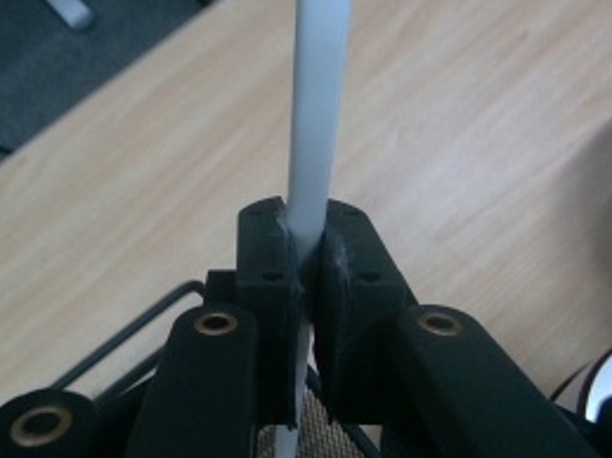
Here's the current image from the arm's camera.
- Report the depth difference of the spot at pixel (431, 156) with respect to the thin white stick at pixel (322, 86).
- 0.225 m.
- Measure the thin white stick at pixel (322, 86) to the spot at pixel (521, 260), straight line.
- 0.220 m.
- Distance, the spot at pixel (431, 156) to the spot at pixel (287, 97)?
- 0.101 m.
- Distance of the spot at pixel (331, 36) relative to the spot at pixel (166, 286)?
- 0.239 m.
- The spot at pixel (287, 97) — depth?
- 0.338 m.
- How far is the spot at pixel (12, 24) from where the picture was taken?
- 1.408 m.
